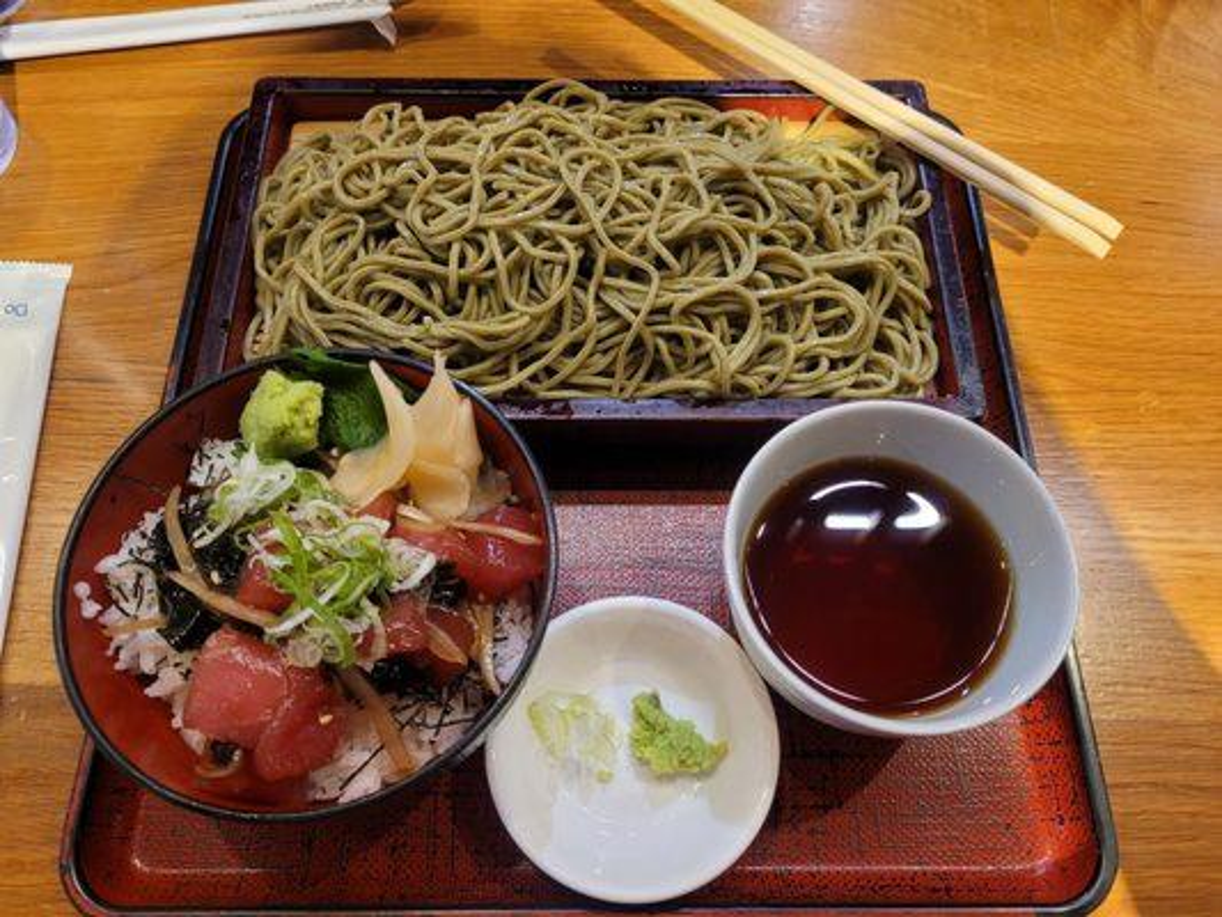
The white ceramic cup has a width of 3.6 inches.
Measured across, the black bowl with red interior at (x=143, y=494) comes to 5.3 inches.
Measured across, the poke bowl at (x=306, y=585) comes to 5.3 inches.
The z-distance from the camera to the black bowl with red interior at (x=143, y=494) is 14.9 inches.
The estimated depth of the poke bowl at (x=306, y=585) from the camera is 13.5 inches.
